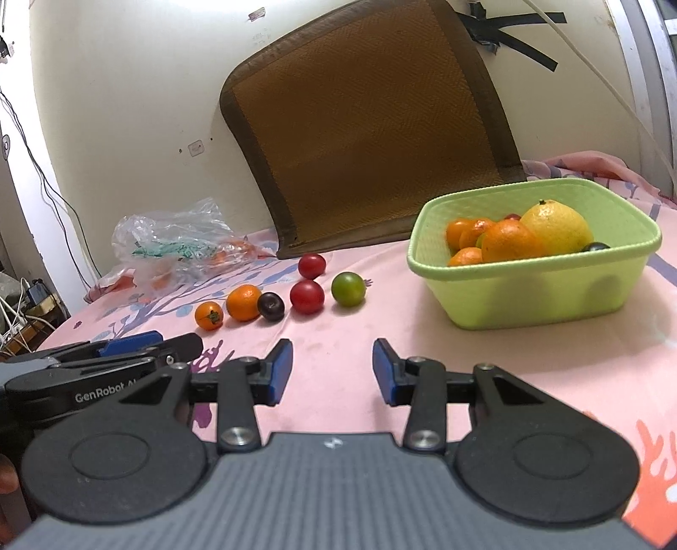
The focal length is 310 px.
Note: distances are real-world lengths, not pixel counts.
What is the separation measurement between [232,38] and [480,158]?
43.4cm

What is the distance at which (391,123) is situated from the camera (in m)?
0.396

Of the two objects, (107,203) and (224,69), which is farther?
(107,203)

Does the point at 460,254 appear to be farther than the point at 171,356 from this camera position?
Yes

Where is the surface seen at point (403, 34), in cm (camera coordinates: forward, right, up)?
(32.9, 9.9, 32.0)

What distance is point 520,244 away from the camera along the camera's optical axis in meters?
0.152

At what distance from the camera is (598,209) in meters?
0.198

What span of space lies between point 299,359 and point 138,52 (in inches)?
26.23

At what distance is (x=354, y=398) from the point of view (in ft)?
0.562

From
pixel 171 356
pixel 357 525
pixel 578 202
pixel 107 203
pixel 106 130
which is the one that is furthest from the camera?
pixel 107 203

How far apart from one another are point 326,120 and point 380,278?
0.854 ft

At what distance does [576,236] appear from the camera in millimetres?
153

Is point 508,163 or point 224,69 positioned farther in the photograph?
point 224,69

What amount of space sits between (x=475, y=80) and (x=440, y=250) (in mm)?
264

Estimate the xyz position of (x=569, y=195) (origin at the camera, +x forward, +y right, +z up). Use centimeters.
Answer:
(23.7, 23.4, 7.4)

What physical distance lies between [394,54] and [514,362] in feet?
1.303

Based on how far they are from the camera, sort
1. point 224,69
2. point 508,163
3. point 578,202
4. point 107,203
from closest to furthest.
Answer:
point 578,202, point 508,163, point 224,69, point 107,203

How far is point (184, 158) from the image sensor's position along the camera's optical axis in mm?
527

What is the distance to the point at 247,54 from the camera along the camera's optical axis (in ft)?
1.342

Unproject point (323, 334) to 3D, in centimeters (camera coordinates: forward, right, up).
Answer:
(24.2, -0.5, -4.9)

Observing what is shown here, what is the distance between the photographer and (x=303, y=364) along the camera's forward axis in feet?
0.706

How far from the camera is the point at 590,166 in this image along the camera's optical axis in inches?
12.37

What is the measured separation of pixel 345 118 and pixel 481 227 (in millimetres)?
272
